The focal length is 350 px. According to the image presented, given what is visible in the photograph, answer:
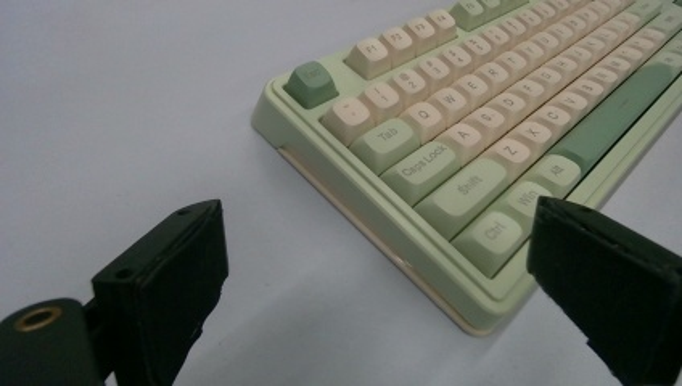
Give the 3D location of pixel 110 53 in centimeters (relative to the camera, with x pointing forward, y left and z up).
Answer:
(22.4, 15.0, 9.1)

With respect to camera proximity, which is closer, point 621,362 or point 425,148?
point 621,362

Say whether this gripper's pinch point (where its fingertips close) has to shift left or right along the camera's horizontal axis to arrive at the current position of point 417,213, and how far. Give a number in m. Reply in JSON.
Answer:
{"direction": "right", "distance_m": 0.019}

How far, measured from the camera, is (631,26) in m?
0.229

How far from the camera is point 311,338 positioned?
0.125 metres

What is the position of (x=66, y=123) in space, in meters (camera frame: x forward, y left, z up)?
(0.184, 0.146, 0.037)

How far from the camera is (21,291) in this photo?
0.128 metres

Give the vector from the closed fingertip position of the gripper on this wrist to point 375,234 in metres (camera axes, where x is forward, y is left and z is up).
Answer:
(0.032, -0.005, -0.009)

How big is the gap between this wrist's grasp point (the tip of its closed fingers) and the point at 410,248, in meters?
0.027

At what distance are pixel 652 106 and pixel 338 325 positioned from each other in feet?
0.655

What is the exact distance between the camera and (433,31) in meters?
0.192

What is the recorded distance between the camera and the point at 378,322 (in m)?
0.130

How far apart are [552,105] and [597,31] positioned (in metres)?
0.096

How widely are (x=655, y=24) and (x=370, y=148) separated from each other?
0.783 feet

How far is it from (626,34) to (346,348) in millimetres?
263

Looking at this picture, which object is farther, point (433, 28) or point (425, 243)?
point (433, 28)

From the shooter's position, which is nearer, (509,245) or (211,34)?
(509,245)

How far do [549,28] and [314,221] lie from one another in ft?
0.634

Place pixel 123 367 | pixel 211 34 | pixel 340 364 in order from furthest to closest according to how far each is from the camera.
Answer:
1. pixel 211 34
2. pixel 340 364
3. pixel 123 367

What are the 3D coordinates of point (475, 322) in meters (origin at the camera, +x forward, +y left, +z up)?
(0.121, -0.046, -0.045)

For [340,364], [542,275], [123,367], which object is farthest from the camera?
[340,364]

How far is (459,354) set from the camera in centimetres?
12.4

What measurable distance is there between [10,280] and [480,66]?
0.759 feet

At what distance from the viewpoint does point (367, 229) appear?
0.485 feet

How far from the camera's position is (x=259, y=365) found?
0.387ft

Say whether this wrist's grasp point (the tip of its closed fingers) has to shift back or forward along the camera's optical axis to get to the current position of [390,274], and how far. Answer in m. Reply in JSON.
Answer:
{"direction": "forward", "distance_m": 0.028}

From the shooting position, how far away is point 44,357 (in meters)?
0.049
